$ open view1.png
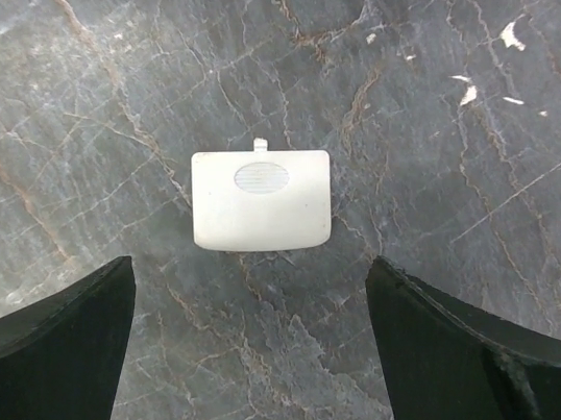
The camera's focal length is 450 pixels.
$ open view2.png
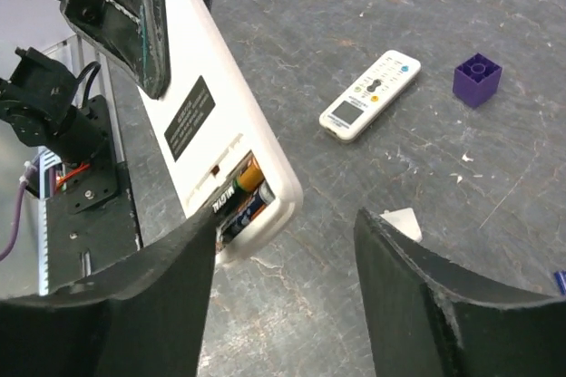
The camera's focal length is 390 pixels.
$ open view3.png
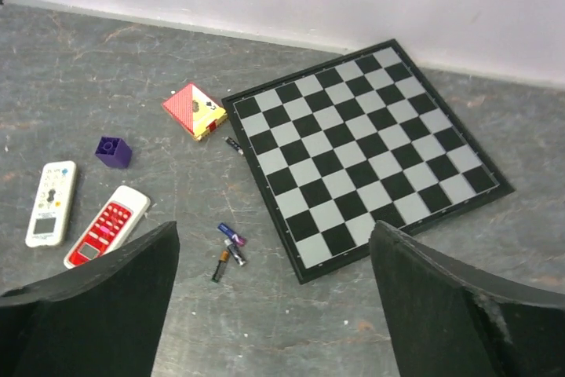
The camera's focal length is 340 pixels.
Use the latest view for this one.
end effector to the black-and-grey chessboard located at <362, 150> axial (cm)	27
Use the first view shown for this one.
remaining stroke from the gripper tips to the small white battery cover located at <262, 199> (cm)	2
